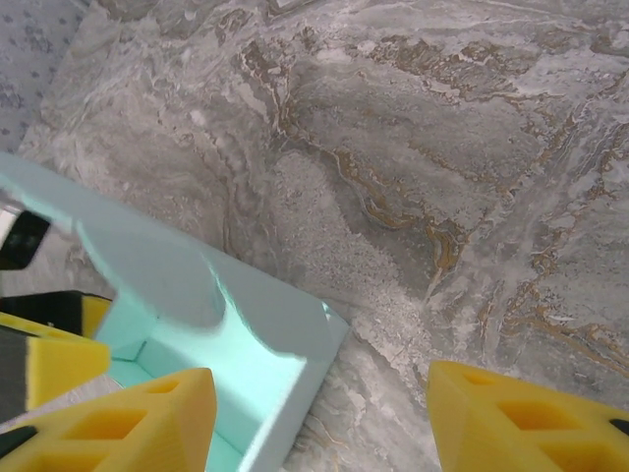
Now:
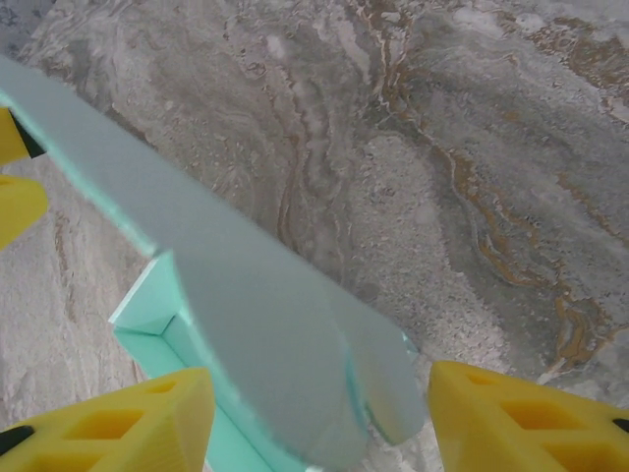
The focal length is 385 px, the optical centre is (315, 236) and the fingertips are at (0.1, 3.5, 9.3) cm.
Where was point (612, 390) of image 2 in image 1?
[476, 277]
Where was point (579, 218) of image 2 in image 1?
[428, 166]
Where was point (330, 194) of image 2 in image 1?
[257, 210]
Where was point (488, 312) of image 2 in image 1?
[384, 254]
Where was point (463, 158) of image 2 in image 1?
[343, 152]
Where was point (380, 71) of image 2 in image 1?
[275, 110]
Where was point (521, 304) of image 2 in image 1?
[404, 240]
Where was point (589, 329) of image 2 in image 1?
[452, 241]
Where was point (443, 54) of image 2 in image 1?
[315, 85]
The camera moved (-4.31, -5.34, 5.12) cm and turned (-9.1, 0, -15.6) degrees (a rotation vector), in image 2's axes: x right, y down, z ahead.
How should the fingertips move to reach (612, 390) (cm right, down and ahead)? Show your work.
Same point in image 1: (476, 277)
Lens distortion: small
Without the rotation = (476, 277) rotated by (9.1, 0, 15.6) degrees = (465, 258)
Shift in x = 465 - 612 = -147 px
Pixels from centre = 465 - 315 = 150 px
Depth = (focal length * move right - pixels from centre * move ahead) / shift = (385 * (-4.31) - 150 * 5.12) / (-147) = (-1659.35 - 768) / (-147) = -2427.35 / (-147) = 16.5 cm
Right of the camera ≈ 12.9 cm
Down from the camera ≈ 6.7 cm
From the fingertips = (right, down, depth) - fingertips = (12.9, 6.7, 16.5) - (0.1, 3.5, 9.3) = (12.8, 3.2, 7.2) cm
Between the fingers? no
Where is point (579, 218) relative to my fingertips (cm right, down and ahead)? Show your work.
Same point in image 1: (428, 166)
Lens distortion: small
Without the rotation = (428, 166) rotated by (9.1, 0, 15.6) degrees = (456, 136)
Shift in x = 456 - 579 = -123 px
Pixels from centre = 456 - 315 = 141 px
Depth = (focal length * move right - pixels from centre * move ahead) / shift = (385 * (-4.31) - 141 * 5.12) / (-123) = (-1659.35 - 721.92) / (-123) = -2381.27 / (-123) = 19.4 cm
Right of the camera ≈ 13.5 cm
Down from the camera ≈ -0.9 cm
From the fingertips = (right, down, depth) - fingertips = (13.5, -0.9, 19.4) - (0.1, 3.5, 9.3) = (13.4, -4.4, 10.1) cm
Between the fingers? no
